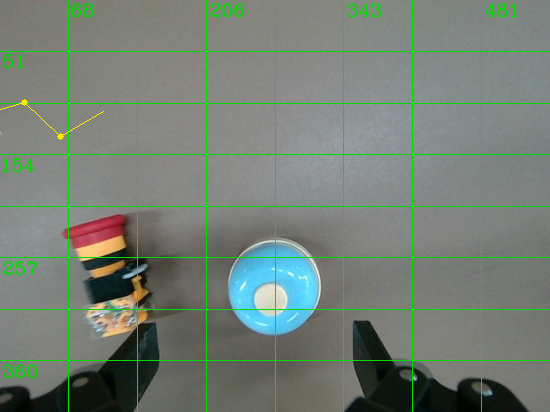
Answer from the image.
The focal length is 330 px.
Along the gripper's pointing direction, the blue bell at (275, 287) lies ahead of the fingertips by 3.6 cm.
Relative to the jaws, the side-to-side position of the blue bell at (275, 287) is 1.0 cm right.
